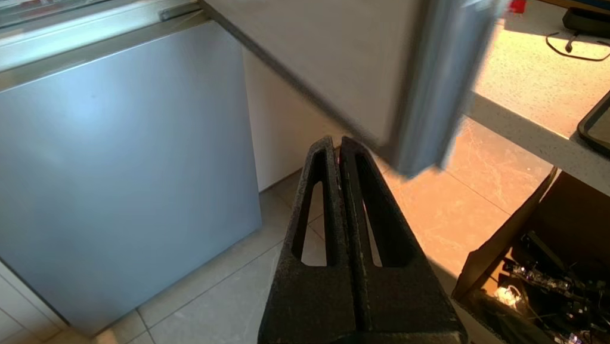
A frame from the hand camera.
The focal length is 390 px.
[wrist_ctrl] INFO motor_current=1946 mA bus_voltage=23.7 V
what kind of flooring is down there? large beige tiles
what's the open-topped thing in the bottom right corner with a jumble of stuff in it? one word box
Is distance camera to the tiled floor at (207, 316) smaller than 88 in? Yes
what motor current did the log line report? 1946 mA
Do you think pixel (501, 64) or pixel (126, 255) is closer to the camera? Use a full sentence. Of pixel (501, 64) and pixel (126, 255), the camera is closer to pixel (501, 64).
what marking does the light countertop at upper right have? fine speckles
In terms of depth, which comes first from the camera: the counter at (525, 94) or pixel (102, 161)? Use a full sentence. Of the two, the counter at (525, 94) and pixel (102, 161), the one nearest the camera is the counter at (525, 94).
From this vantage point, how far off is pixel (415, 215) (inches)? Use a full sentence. Pixel (415, 215) has a depth from the camera of 54.9 in.
